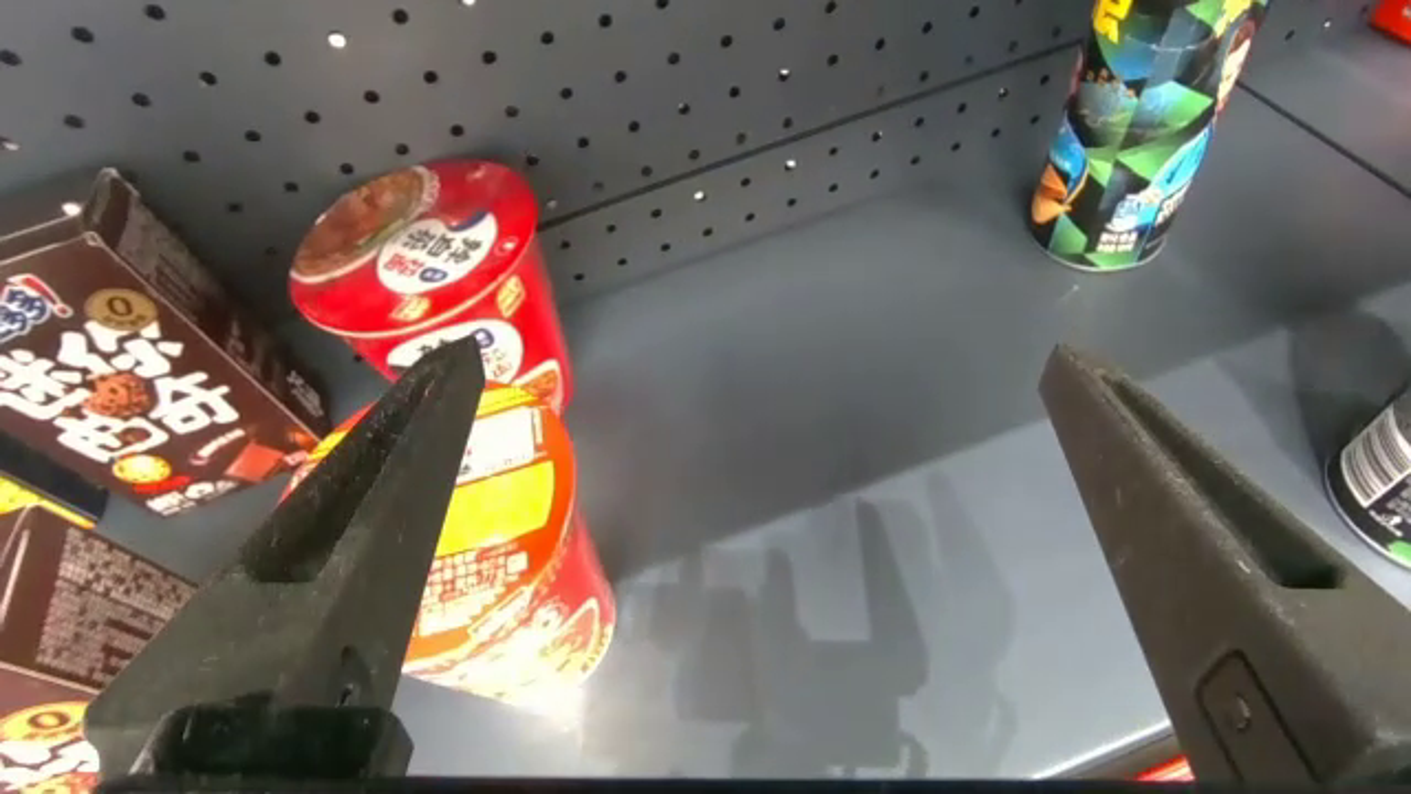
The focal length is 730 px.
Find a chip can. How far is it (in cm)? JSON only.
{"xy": [419, 274], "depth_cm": 27.6}
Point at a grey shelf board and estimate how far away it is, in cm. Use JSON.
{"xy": [874, 629], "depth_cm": 27.7}
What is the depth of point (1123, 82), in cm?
28.5
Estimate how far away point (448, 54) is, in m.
0.285
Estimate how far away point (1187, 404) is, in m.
0.313
